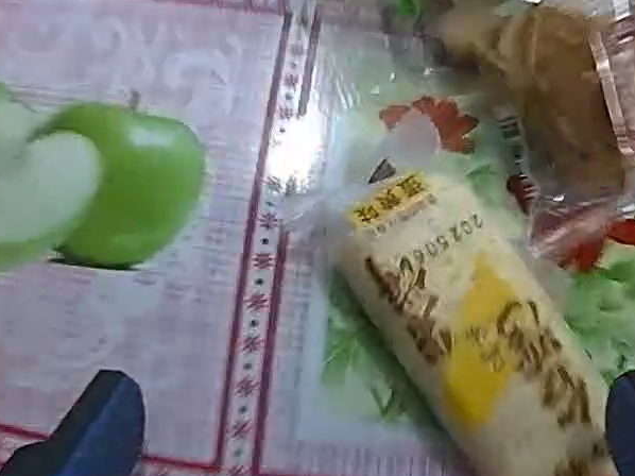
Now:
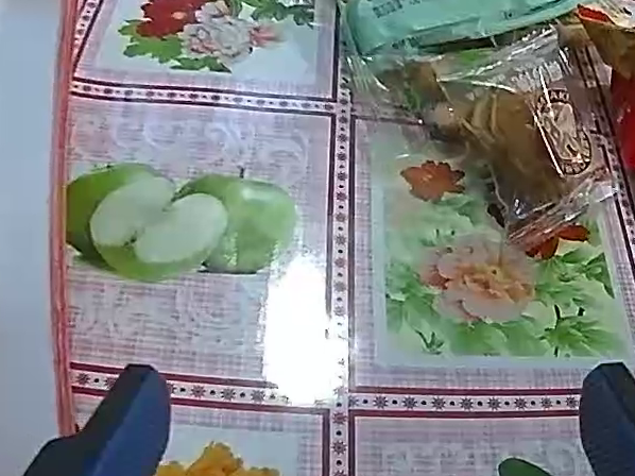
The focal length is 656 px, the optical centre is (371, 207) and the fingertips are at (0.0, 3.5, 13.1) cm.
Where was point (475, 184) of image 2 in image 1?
[493, 142]
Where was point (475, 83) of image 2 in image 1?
out of view
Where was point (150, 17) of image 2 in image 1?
out of view
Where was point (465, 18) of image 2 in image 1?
out of view
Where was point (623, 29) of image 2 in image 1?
out of view
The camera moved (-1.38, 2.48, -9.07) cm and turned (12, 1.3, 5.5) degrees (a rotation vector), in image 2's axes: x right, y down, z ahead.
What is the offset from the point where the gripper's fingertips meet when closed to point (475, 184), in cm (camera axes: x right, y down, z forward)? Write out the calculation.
In image 1: (493, 142)
Lens distortion: small
Without the rotation = (493, 142) rotated by (-12, -1.3, -5.5) degrees = (477, 269)
Disparity in y = 269 - 184 = 85 px
Pixels from centre = 269 - 207 = 62 px
Depth = (focal length * move down - pixels from centre * move ahead) / disparity = (656 * 2.48 - 62 * (-9.07)) / 85 = (1626.88 - (-562.34)) / 85 = 2189.22 / 85 = 25.8 cm
Right of the camera = (x - centre x) * depth / focal length = (475 - 371) * 25.8 / 656 = 4.1 cm
Down from the camera = (y - centre y) * depth / focal length = (184 - 207) * 25.8 / 656 = -0.9 cm
From the fingertips = (right, down, depth) - fingertips = (4.1, -0.9, 25.8) - (0.0, 3.5, 13.1) = (4.1, -4.4, 12.7) cm
If I closed now, would that point be between the fingertips? no
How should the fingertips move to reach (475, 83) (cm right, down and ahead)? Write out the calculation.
In image 1: out of view, so can't triangulate
Depth: about 24.9 cm
Right of the camera = (x - centre x) * depth / focal length = (475 - 371) * 24.9 / 656 = 3.9 cm
Down from the camera = (y - centre y) * depth / focal length = (83 - 207) * 24.9 / 656 = -4.7 cm
From the fingertips = (right, down, depth) - fingertips = (3.9, -4.7, 24.9) - (0.0, 3.5, 13.1) = (3.9, -8.2, 11.8) cm
If I closed now, would that point be between the fingertips? no
